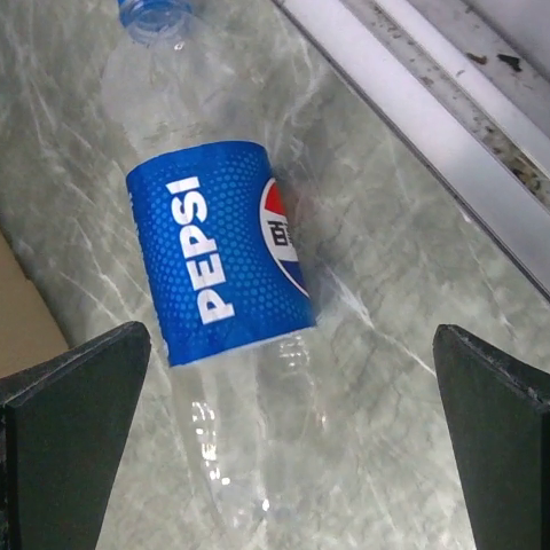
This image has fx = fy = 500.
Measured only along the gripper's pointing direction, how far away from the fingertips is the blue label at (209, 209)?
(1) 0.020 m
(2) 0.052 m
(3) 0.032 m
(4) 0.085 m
2
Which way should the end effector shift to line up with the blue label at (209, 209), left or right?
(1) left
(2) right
1
